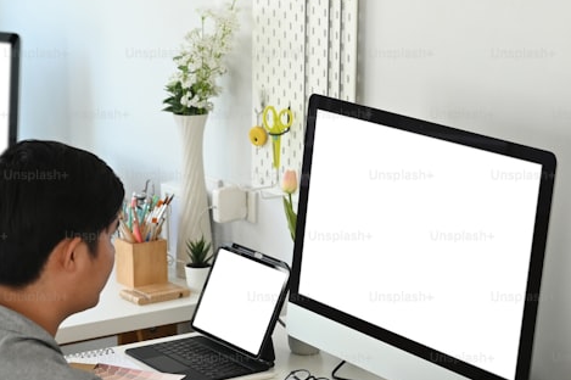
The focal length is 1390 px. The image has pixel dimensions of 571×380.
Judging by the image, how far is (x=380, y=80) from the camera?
2578 mm

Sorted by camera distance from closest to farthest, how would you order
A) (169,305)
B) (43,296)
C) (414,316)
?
(43,296) < (414,316) < (169,305)

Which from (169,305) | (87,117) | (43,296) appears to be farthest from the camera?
(87,117)

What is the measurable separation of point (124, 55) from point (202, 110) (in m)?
0.42

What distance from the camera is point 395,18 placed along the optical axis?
2520mm

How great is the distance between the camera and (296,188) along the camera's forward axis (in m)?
2.71

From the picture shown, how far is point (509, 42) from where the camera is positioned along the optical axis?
2302 mm

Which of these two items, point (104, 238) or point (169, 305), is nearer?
point (104, 238)

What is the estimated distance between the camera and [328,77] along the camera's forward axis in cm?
267

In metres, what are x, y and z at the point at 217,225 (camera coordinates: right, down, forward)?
(-0.15, 0.08, 3.05)

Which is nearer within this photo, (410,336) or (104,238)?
(104,238)

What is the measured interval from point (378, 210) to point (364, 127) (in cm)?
13

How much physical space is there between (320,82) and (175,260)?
0.59m

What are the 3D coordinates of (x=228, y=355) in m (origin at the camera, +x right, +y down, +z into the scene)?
(-0.10, 0.30, 2.56)

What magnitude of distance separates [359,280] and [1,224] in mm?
726

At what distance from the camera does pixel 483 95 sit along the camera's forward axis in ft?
7.76

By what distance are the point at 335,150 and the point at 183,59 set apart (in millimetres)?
781

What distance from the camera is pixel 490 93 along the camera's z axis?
92.7 inches

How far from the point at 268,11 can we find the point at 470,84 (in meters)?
0.57

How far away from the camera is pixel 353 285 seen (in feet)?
7.51

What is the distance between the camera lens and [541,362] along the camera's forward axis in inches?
92.2

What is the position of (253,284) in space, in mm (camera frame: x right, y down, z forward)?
(-58, 173, 2559)

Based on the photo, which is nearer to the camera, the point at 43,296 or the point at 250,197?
the point at 43,296
